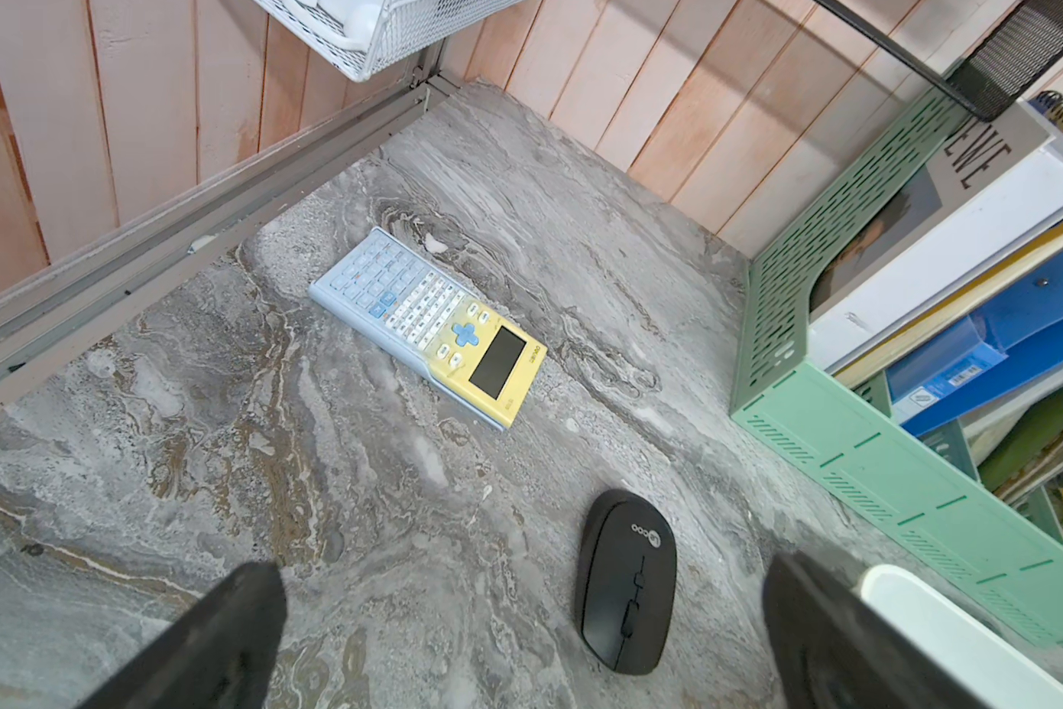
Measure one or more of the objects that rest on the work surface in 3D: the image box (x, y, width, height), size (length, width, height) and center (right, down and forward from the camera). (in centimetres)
- black computer mouse: [575, 489, 102, 186]; [8.2, 5.5, 3.0]; [5.2, 12.0, 32.3] cm

